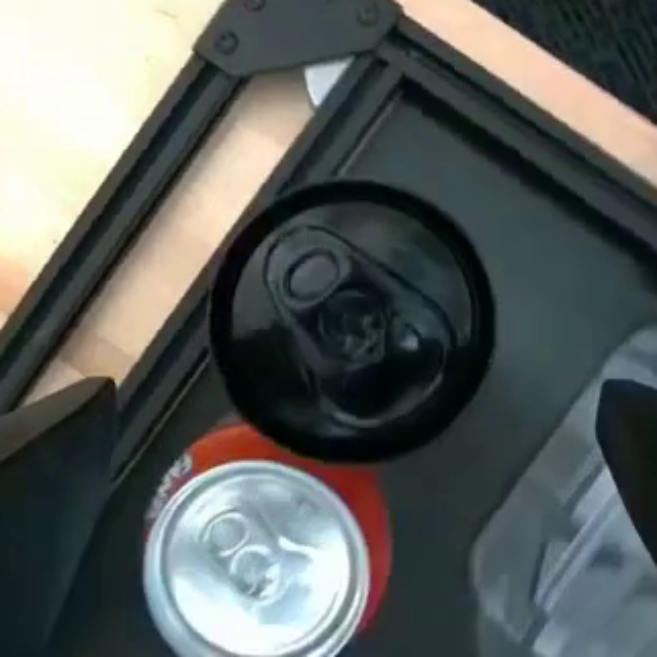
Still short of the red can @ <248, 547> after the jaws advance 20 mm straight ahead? Yep
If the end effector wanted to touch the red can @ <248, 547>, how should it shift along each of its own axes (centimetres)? 2.2 left / 5.8 down / 3.4 forward
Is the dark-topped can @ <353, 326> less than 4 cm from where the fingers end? Yep
